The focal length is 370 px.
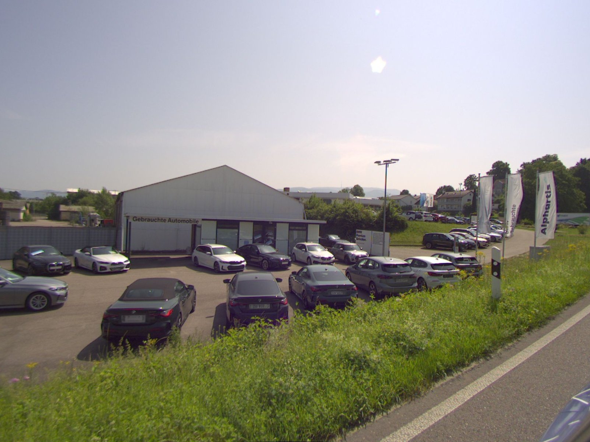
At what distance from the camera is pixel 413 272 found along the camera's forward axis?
14788 mm

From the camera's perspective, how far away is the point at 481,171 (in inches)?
923

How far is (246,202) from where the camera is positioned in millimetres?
34899

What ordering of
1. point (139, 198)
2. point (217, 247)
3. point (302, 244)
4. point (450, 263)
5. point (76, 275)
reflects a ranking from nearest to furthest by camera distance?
point (450, 263)
point (76, 275)
point (217, 247)
point (302, 244)
point (139, 198)

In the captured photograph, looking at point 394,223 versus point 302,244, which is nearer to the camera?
point 302,244

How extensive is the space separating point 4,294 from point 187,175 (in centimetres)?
2141

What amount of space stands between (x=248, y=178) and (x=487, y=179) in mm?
20416

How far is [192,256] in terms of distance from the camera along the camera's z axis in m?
24.2

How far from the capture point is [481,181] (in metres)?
23.5

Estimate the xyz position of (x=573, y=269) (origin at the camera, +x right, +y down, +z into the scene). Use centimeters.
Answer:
(704, 117, 934)

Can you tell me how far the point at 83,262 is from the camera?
21.4m

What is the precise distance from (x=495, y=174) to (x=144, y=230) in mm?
26430

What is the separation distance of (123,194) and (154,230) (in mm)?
3747

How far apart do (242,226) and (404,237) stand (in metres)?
22.7

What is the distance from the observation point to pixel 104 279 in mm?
18449

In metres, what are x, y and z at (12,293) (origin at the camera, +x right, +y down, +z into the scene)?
(-9.24, 2.29, 11.87)

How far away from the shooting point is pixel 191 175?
32494 mm

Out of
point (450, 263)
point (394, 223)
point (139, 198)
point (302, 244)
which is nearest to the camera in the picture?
point (450, 263)

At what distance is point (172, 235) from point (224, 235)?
711 cm

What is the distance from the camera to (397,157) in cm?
2661

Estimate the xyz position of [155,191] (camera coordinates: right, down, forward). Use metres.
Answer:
(-11.96, -2.41, 31.09)

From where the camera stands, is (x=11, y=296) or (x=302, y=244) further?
(x=302, y=244)

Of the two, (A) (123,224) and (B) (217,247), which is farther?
(A) (123,224)
